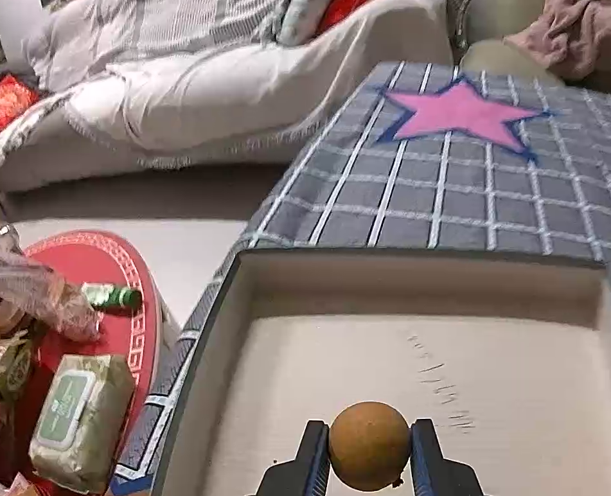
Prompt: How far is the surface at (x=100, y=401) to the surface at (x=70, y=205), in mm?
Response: roughly 1644 mm

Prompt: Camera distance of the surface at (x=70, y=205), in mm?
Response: It's about 1679 mm away.

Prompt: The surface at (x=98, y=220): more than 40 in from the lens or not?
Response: yes

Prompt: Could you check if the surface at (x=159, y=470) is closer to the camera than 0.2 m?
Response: yes

